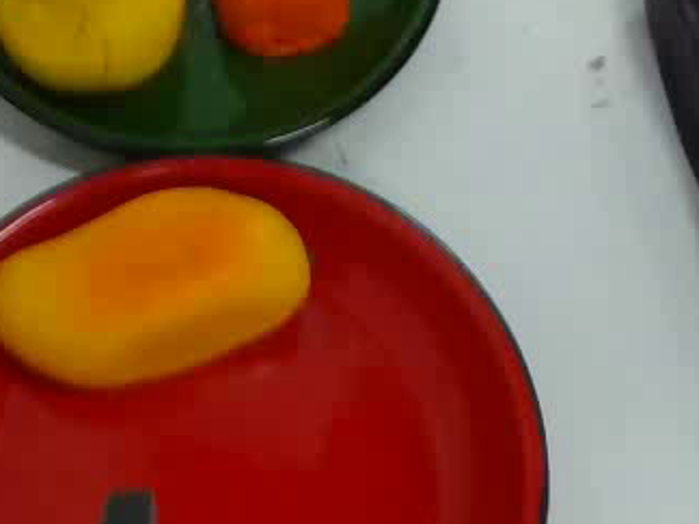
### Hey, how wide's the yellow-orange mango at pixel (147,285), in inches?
2.6 in.

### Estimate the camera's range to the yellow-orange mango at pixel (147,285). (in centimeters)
47.2 cm.

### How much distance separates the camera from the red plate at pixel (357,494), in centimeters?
50.4 cm.

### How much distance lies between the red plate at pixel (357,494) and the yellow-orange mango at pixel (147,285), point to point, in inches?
4.6 in.

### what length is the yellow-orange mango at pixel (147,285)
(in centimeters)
11.5 cm.

